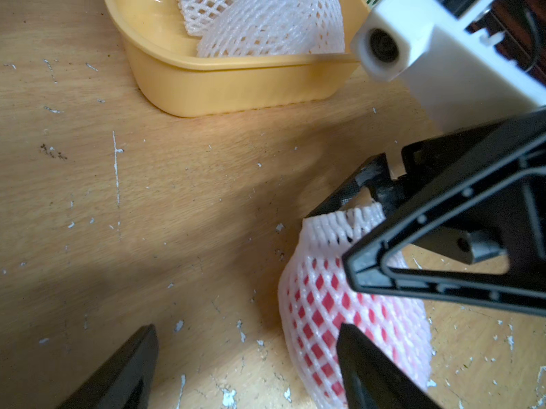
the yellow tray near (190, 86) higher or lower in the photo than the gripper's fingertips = higher
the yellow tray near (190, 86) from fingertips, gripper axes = 3.8cm left; 8.6cm up; 12.2cm forward
